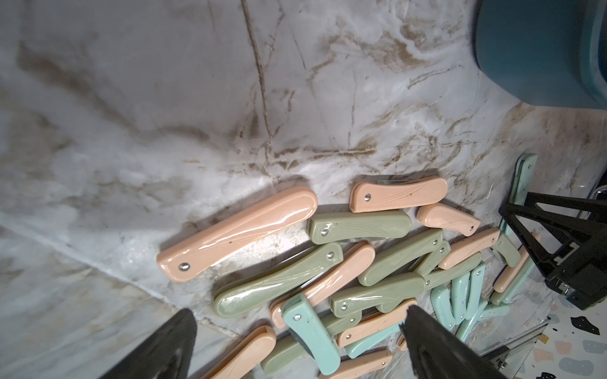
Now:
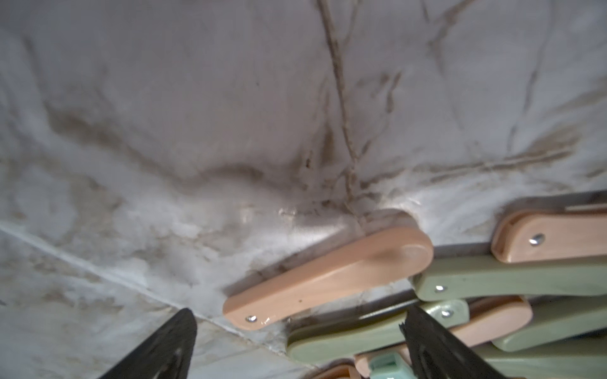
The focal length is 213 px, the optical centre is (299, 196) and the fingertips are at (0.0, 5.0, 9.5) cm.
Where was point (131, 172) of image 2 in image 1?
[91, 117]
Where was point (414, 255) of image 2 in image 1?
[307, 203]
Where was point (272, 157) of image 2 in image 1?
[217, 126]
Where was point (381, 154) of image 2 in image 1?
[286, 136]
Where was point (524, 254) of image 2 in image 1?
[363, 206]
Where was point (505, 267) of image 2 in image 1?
[355, 216]
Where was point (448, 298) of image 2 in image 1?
[329, 242]
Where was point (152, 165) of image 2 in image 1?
[115, 115]
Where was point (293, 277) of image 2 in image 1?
[224, 224]
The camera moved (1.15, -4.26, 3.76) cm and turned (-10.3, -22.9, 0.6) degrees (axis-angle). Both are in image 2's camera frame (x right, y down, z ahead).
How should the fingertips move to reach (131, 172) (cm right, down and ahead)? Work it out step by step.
In image 1: (91, 117)
Lens distortion: small
Corrected for the turn = (91, 117) rotated by (10.3, 22.9, -0.6) degrees = (206, 97)
Parallax in x = 206 - 131 = 75 px
Pixels from centre = 206 - 299 = -93 px
Depth = (focal length * move right - pixels from centre * move ahead) / parallax = (213 * 1.15 - (-93) * 3.76) / 75 = (244.95 - (-349.68)) / 75 = 594.63 / 75 = 7.9 cm
Right of the camera = (x - centre x) * depth / focal length = (131 - 299) * 7.9 / 213 = -6.2 cm
Down from the camera = (y - centre y) * depth / focal length = (172 - 196) * 7.9 / 213 = -0.9 cm
Offset = (right, down, depth) - fingertips = (-6.2, -0.9, 7.9) - (0.0, 5.0, 9.5) = (-6.2, -5.9, -1.6) cm
Between the fingers? no
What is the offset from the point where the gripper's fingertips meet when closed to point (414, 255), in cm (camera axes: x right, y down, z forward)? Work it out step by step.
In image 1: (307, 203)
Lens distortion: small
Corrected for the turn = (307, 203) rotated by (10.3, 22.9, -0.6) degrees = (399, 162)
Parallax in y = 162 - 255 = -93 px
Pixels from centre = 162 - 196 = -34 px
Depth = (focal length * move down - pixels from centre * move ahead) / parallax = (213 * (-4.26) - (-34) * 3.76) / (-93) = (-907.38 - (-127.84)) / (-93) = -779.54 / (-93) = 8.4 cm
Right of the camera = (x - centre x) * depth / focal length = (414 - 299) * 8.4 / 213 = 4.5 cm
Down from the camera = (y - centre y) * depth / focal length = (255 - 196) * 8.4 / 213 = 2.3 cm
Offset = (right, down, depth) - fingertips = (4.5, 2.3, 8.4) - (0.0, 5.0, 9.5) = (4.5, -2.7, -1.1) cm
Between the fingers? no
